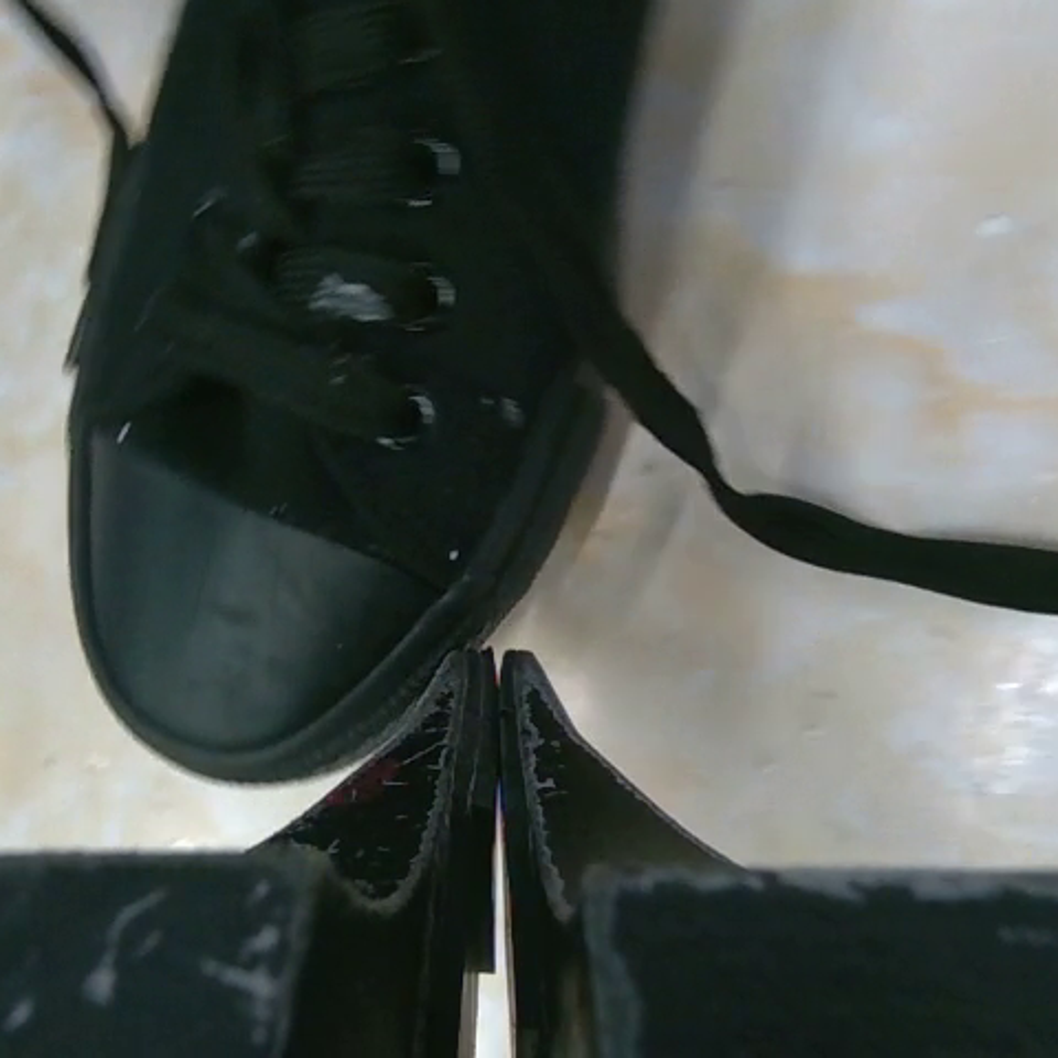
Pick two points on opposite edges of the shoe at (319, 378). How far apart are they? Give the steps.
Real size ~ 8.6 cm
Opposite edges: (71, 352), (603, 408)
Size in the image = sqrt((603 - 71)**2 + (408 - 352)**2) = 535 px
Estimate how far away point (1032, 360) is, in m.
0.146
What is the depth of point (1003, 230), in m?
0.145
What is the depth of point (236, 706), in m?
0.149
